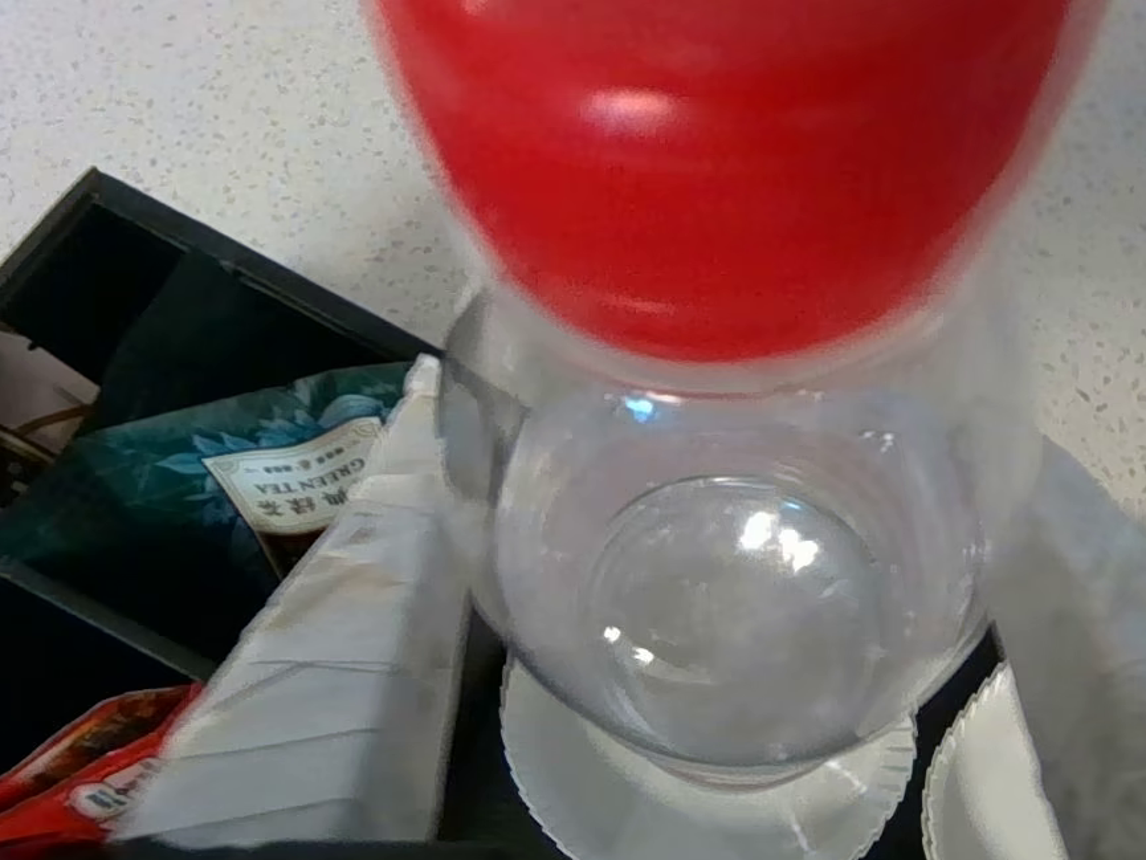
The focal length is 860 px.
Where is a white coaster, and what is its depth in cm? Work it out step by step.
Position in the image: (647, 835)
Edge pixels: (512, 774), (883, 829)
Size in the image = √((883 − 512)² + (829 − 774)²) = 375 px
Physical size ≈ 9.0 cm
Distance = focal length × physical size / size in the image = 860 × 9.0 / 375 = 20.6 cm
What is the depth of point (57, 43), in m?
0.363
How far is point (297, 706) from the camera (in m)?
0.076
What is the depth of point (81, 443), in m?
0.166
